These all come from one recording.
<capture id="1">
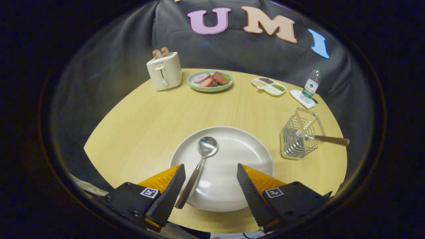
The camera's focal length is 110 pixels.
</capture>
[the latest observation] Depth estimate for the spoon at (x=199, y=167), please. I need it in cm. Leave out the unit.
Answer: 20
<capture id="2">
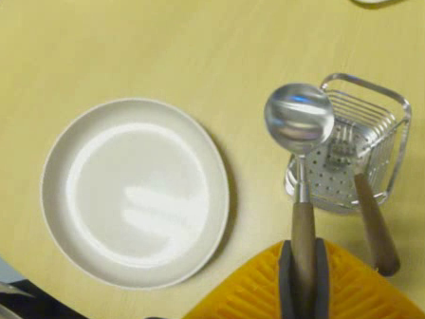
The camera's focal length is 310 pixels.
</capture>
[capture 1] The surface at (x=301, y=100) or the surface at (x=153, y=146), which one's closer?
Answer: surface at (x=153, y=146)
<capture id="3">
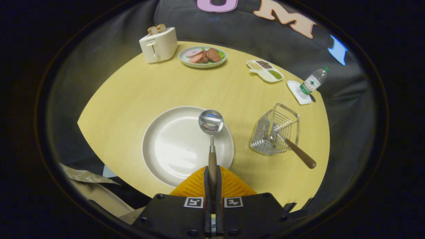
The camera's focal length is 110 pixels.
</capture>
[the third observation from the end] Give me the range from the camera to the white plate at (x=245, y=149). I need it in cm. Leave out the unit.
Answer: 24
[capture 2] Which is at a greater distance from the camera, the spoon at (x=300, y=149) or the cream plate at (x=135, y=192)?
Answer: cream plate
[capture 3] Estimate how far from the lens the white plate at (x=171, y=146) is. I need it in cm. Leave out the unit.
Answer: 25
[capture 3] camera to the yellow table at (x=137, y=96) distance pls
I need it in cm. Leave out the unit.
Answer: 31
